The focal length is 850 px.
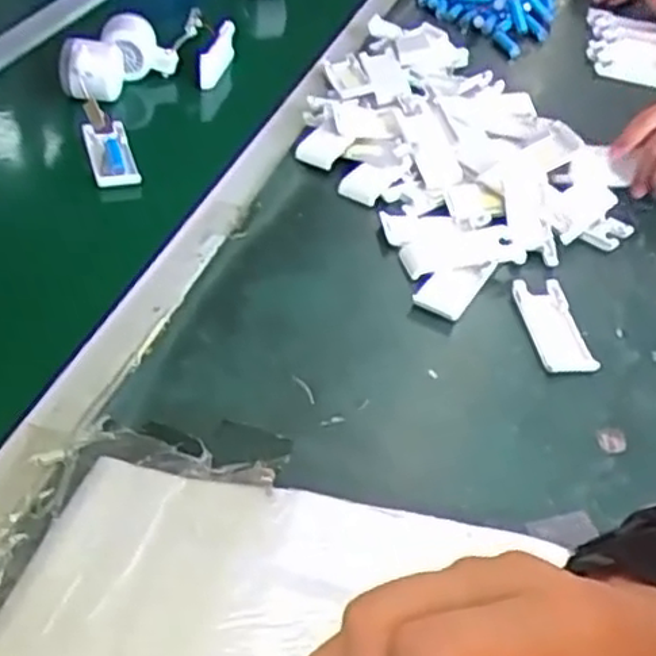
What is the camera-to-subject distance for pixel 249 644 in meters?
0.45

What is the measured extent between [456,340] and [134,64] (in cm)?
48.4

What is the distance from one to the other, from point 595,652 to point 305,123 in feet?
2.39

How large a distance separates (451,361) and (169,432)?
0.22m

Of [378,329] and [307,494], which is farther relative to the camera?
[378,329]

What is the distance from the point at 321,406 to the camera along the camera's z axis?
0.61m

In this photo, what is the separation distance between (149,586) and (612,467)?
1.074ft

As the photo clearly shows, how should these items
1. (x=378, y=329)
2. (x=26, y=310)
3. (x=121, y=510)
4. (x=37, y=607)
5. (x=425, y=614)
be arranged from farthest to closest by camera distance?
(x=26, y=310) → (x=378, y=329) → (x=121, y=510) → (x=37, y=607) → (x=425, y=614)

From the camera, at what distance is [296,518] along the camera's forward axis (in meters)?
0.51

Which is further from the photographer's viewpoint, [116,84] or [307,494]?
[116,84]

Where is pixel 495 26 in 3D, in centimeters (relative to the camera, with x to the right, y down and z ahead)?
(21.9, -39.4, 113.3)

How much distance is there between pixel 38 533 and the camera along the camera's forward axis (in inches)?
19.40

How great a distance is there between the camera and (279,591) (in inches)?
18.92

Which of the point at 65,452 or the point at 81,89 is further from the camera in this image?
the point at 81,89

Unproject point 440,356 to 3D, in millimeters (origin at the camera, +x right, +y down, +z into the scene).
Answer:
(87, 22, 663)

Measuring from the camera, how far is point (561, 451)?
23.91 inches

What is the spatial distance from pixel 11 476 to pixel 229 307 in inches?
8.57

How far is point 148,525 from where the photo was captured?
51.0 cm

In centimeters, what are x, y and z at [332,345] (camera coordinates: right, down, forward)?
(0.3, 1.3, 65.2)

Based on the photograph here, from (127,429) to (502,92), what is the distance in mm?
584

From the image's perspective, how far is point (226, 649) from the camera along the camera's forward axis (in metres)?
0.45

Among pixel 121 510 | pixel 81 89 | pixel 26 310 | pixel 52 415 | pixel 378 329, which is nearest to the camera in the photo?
pixel 121 510

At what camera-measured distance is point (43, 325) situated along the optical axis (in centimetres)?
114.2
